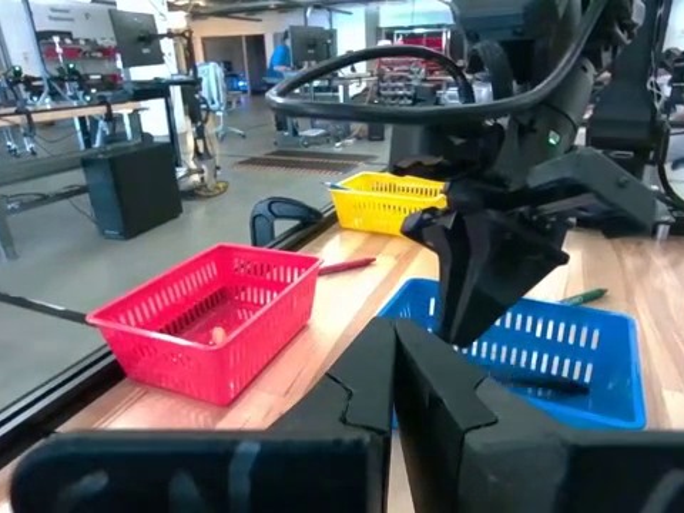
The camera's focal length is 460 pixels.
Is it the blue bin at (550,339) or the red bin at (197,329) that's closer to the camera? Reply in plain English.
The blue bin is closest.

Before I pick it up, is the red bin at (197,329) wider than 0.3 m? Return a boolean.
False

